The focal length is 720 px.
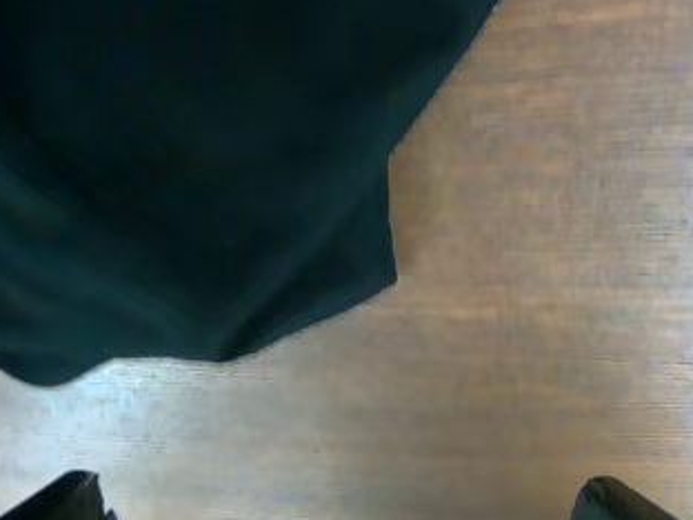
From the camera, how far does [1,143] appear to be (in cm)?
18.6

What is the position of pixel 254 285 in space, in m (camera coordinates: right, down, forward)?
(-0.024, 0.006, 0.185)

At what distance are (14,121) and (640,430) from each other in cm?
18.8

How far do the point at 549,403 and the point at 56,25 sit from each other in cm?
16.5

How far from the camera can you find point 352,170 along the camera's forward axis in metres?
0.17

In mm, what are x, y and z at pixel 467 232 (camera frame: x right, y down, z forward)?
(31, -7, 187)

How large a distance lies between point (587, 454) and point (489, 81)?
112 mm

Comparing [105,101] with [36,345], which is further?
[36,345]

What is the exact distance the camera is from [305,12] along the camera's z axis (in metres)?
0.16

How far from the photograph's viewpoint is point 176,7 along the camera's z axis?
16.5 centimetres

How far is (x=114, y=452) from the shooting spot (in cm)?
27.2

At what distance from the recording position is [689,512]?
0.21 meters

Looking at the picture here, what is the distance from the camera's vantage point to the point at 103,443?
0.892 ft

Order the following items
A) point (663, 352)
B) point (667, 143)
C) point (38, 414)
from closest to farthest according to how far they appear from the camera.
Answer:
point (667, 143)
point (663, 352)
point (38, 414)

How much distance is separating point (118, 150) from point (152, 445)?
127mm

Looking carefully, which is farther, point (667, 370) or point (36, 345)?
point (36, 345)

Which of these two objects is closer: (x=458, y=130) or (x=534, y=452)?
(x=458, y=130)

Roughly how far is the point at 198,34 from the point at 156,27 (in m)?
0.01

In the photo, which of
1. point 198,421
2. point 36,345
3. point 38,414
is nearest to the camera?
point 36,345

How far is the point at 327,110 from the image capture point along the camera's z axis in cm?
16.3

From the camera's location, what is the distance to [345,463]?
23.9 cm

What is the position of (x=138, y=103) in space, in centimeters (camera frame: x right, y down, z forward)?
(-5.1, -3.9, 17.7)

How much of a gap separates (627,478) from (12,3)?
0.691 ft
